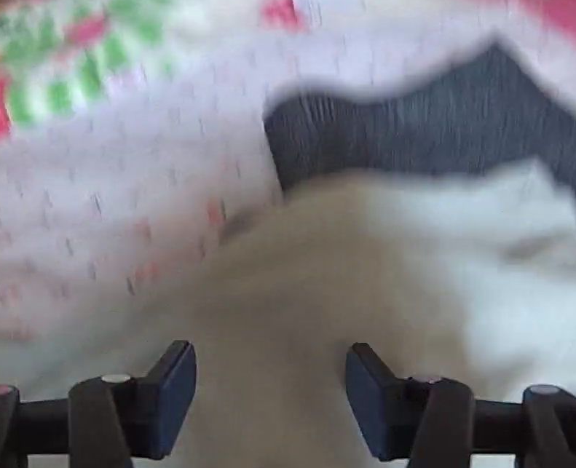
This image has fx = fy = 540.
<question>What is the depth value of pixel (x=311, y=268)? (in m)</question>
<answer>Looks like 0.213 m.</answer>
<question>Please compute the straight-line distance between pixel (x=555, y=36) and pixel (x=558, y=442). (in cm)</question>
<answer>About 55.0 cm apart.</answer>
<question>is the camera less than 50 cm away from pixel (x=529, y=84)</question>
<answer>Yes.</answer>
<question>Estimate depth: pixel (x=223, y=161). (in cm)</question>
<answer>Its depth is about 37.5 cm.</answer>
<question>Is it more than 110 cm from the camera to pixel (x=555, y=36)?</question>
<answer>No.</answer>
